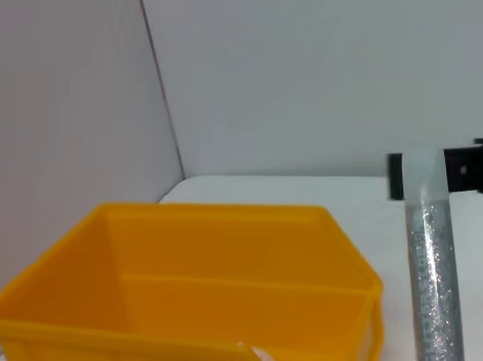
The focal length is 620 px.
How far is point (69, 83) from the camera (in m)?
0.61
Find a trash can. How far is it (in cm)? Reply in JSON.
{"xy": [175, 279], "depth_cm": 47.3}
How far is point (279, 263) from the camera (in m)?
0.44
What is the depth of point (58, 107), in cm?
59.5
